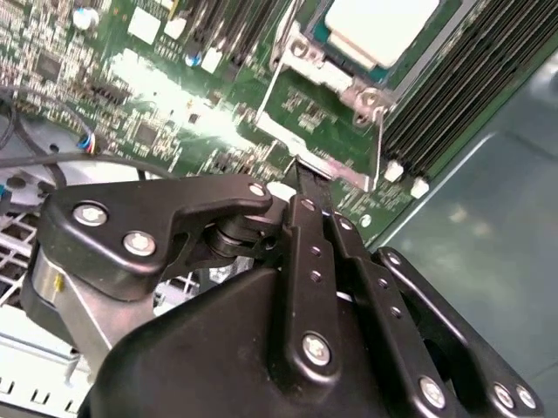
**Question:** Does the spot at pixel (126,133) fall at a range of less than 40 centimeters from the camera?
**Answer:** yes

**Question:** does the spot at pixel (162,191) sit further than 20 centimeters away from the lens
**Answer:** no

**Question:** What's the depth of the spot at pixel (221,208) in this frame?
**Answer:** I'd say 10.0 centimeters.

